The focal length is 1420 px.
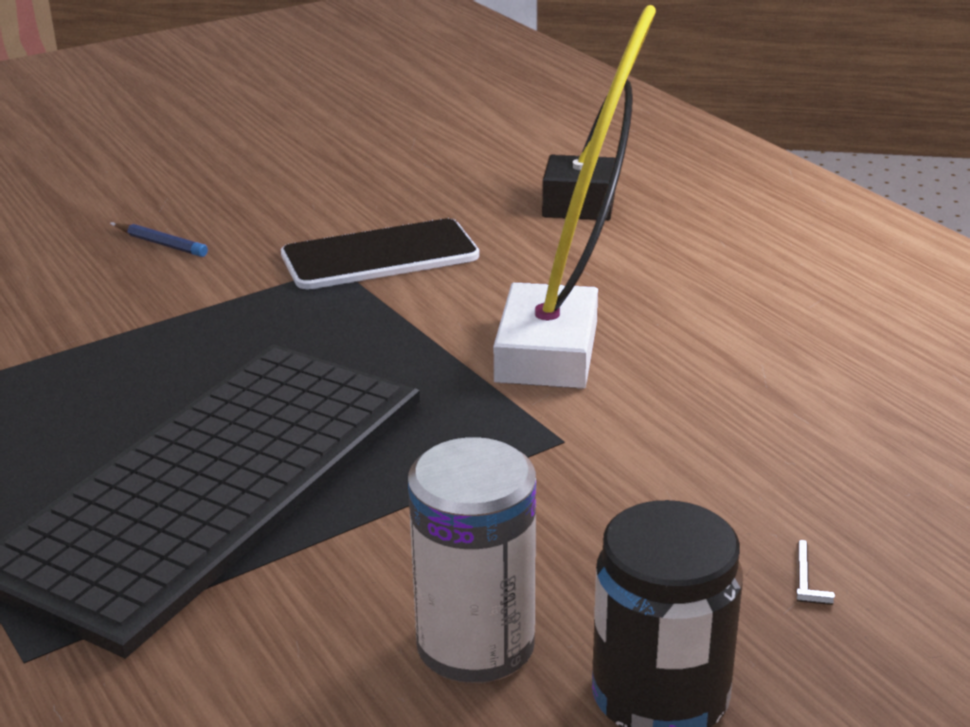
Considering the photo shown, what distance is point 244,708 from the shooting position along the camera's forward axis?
0.76 m

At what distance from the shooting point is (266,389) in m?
0.99

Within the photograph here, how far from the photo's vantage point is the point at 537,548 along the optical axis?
0.87m

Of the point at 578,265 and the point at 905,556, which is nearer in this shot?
the point at 905,556

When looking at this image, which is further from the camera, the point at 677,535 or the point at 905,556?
the point at 905,556

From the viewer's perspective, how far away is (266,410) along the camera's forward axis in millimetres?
972

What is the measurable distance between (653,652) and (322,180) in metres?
0.76

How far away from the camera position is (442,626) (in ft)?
2.46

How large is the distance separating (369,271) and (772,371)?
1.116 feet

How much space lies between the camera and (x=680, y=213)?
4.180 ft

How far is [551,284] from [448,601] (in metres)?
0.34

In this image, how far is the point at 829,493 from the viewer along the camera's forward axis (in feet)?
3.00

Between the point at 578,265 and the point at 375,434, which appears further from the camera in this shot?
the point at 578,265

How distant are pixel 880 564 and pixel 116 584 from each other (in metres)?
0.45

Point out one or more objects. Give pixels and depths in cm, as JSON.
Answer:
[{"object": "jar", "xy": [666, 615], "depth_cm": 68.5}, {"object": "phone", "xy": [378, 253], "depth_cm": 119.4}]

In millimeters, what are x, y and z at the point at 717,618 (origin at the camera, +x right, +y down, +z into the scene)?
(113, 125, 692)

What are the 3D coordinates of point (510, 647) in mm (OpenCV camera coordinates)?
(13, 152, 759)

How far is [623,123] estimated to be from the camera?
1111mm
